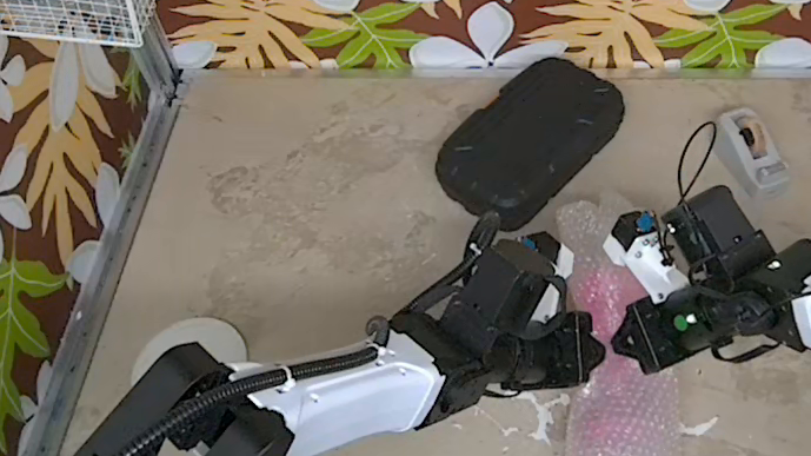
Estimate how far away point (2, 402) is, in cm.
89.5
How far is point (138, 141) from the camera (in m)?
1.22
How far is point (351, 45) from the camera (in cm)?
124.7
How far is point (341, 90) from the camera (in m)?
1.25
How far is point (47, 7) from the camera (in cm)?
79.7
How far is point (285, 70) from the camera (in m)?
1.27
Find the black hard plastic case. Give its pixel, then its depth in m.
(511, 149), 1.104 m
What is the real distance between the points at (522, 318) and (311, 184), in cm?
48.8
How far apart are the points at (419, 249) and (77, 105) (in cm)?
45.2
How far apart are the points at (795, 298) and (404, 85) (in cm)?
73.7
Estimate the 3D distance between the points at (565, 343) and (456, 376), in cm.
16.6
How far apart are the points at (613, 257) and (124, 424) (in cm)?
48.4
